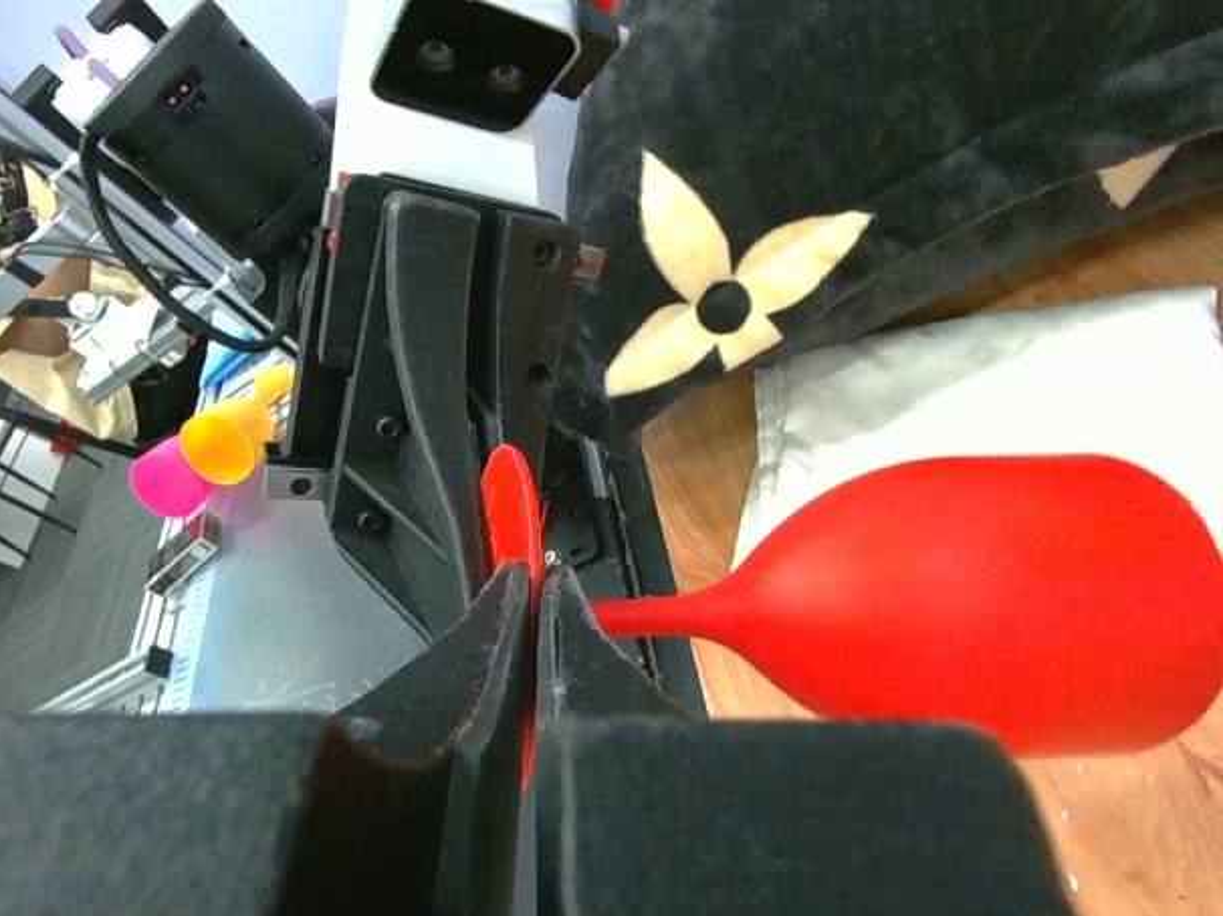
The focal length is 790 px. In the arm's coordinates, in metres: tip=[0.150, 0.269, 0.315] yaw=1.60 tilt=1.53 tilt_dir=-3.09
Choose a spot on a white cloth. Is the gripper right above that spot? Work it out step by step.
White cloth: at (1117, 378)
Going straight down, the gripper lands at: (898, 870)
Offset right in the picture ≈ 0.168 m
Offset up in the picture ≈ 0.214 m
Picture right, in the arm's axes = (cos(yaw), sin(yaw)) = (cos(1.60), sin(1.60)) = (-0.029, 1.000)
Picture up, in the arm's axes = (-sin(yaw), cos(yaw)) = (-1.000, -0.029)
Move = offset right * picture right + offset up * picture up = 0.168 * (-0.029, 1.000) + 0.214 * (-1.000, -0.029) = (-0.219, 0.162) m
Goal = tip + move = (0.150, 0.269) + (-0.219, 0.162) = (-0.069, 0.431) m
Distance to move = sqrt((-0.219)^2 + 0.162^2) = 0.272 m
Lined up (within 0.02 m)? 0.272 >= 0.02, so no
